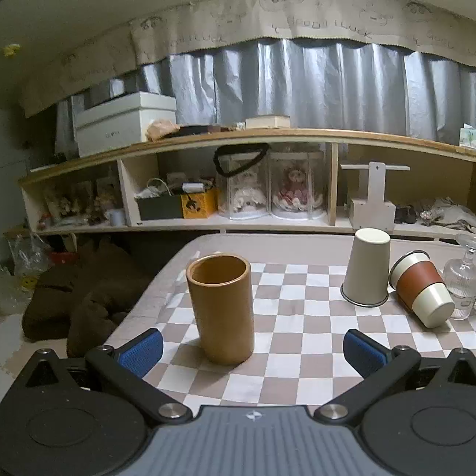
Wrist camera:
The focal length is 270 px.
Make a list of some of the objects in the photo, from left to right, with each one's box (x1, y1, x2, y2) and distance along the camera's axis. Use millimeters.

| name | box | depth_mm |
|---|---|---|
| brown plush cushion | [22, 240, 150, 356] | 561 |
| white storage box | [75, 92, 176, 157] | 743 |
| brown cylindrical container | [186, 254, 254, 365] | 270 |
| clear cylindrical display case | [269, 152, 326, 220] | 842 |
| beige cup | [341, 228, 390, 307] | 401 |
| beige cup | [389, 250, 454, 328] | 357 |

